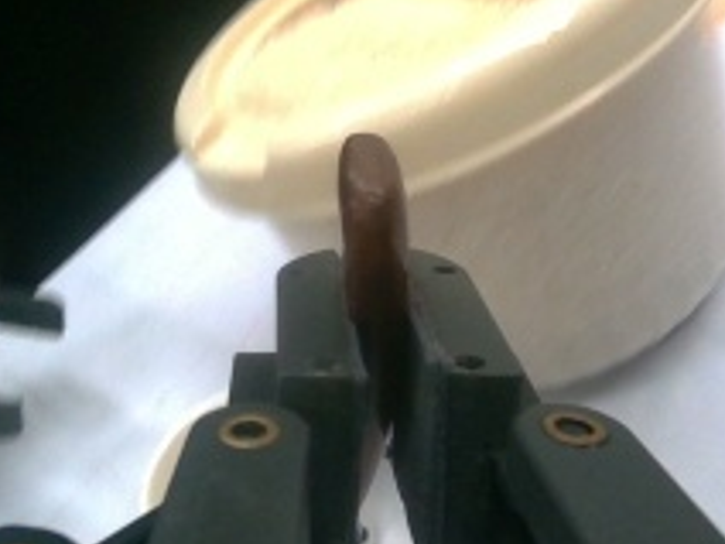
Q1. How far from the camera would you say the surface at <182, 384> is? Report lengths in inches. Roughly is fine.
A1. Approximately 16 inches

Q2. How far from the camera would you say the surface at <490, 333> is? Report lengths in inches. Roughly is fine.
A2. Approximately 3 inches

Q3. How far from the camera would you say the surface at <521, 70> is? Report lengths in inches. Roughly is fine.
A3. Approximately 7 inches

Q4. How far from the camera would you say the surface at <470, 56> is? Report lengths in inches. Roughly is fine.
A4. Approximately 8 inches

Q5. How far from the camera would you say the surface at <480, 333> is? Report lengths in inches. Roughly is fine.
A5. Approximately 3 inches

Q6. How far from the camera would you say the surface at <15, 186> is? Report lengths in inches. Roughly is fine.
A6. Approximately 46 inches

